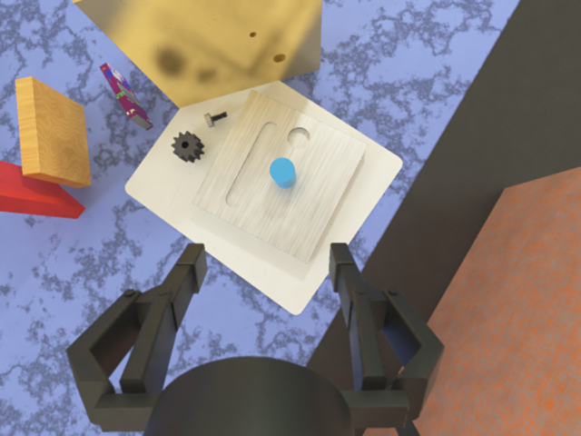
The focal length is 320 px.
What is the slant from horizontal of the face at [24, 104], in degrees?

0°

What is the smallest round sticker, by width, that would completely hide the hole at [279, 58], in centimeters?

1.7cm

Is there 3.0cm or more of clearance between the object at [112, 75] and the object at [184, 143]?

yep

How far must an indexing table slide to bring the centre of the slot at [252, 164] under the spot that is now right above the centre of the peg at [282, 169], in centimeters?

4.7cm

